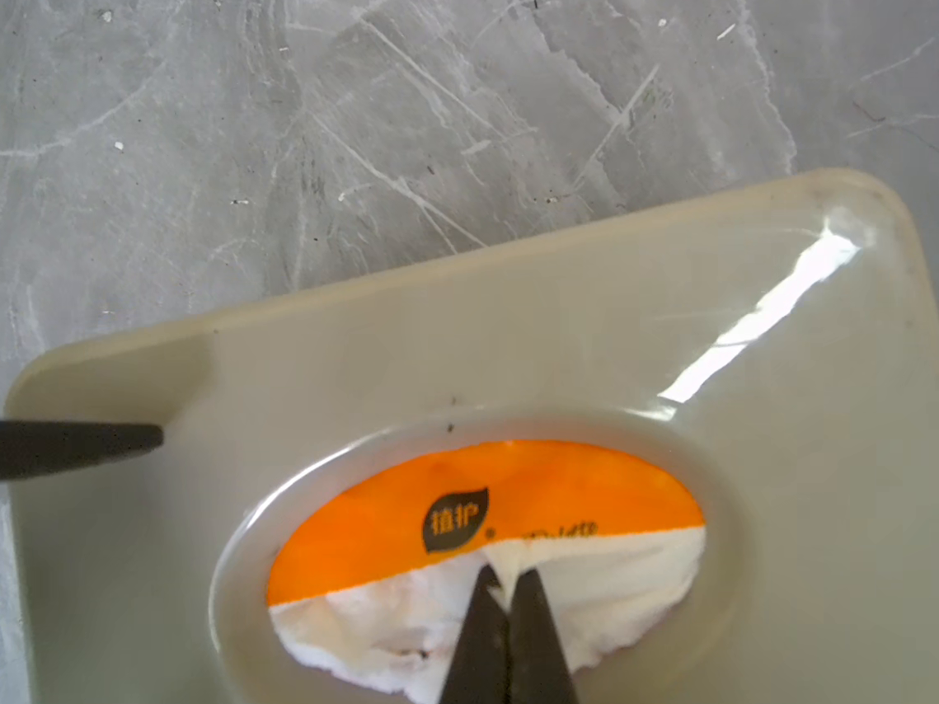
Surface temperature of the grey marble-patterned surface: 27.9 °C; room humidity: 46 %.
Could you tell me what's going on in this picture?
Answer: A dark gripper is at the white tissue poking through the oval opening of a glossy beige-grey box, which sits on a grey, marble-patterned surface.
I want to know the distance between the gripper fingertips and the orange pack seen at [459, 491]. Report lengths in meters.
Answer: 0.021
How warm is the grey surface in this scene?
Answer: 27.9 °C
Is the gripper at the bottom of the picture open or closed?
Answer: The gripper looks closed, with its tips pinching a bit of white tissue.
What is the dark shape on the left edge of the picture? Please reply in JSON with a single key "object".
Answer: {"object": "the tip of a dark, pointed object"}
